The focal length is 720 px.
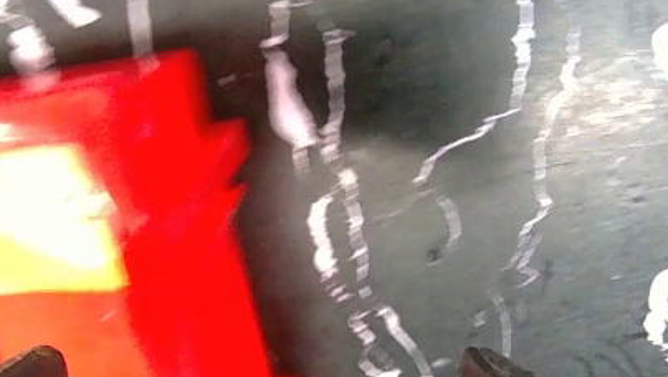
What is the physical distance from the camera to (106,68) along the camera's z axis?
203mm

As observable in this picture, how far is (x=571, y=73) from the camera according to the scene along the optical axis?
190mm

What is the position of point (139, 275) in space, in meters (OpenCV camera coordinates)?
(-0.038, 0.017, 0.137)

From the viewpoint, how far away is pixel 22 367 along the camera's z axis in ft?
0.404

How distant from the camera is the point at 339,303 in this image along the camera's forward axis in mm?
225

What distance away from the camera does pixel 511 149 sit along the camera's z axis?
0.654 ft

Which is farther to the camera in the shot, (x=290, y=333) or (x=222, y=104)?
(x=290, y=333)

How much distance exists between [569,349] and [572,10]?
10.1 centimetres

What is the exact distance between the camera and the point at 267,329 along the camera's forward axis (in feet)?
0.757

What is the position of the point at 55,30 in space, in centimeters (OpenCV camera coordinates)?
(-7.7, -4.3, 20.0)

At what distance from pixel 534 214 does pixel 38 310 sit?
0.534 feet

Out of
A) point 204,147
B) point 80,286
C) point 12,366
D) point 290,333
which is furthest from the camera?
point 290,333

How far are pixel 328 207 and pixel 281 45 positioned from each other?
4.8 cm

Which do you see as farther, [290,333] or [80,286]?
[290,333]

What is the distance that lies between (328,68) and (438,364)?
101 mm

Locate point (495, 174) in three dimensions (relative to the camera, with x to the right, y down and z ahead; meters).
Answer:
(0.044, -0.003, 0.203)

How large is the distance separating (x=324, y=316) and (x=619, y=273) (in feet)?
0.290

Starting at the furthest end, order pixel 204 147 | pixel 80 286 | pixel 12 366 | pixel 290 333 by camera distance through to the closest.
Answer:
pixel 290 333
pixel 80 286
pixel 204 147
pixel 12 366

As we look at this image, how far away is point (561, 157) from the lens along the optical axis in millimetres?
199

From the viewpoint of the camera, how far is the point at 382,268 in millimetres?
218

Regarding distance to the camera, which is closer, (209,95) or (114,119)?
(114,119)

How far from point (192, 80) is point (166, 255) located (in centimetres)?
7.0

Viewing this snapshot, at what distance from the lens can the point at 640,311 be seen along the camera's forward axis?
214 millimetres
